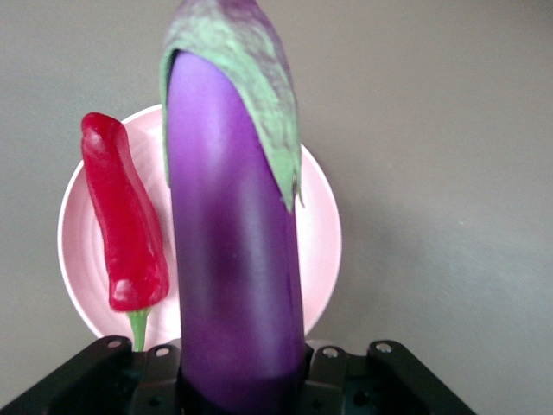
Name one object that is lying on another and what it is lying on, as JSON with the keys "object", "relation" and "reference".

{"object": "red pepper", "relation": "on", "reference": "pink plate"}

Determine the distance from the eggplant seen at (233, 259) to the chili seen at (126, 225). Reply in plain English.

Roughly 15.2 cm in a straight line.

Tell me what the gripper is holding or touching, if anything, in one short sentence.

The gripper appears to be holding a purple eggplant.

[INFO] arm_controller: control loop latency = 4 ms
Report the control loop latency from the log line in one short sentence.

The control loop latency is 4 ms.

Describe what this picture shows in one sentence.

A black gripper is at the bottom of the view with a large purple eggplant between its jaws, above a pink plate with a red pepper on a plain gray surface.

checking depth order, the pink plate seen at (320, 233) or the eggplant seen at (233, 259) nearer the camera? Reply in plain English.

The eggplant is closer.

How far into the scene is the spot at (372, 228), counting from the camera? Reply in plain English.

It's about 26.2 cm away.

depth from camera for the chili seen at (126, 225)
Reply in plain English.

Depth: 21.7 cm.

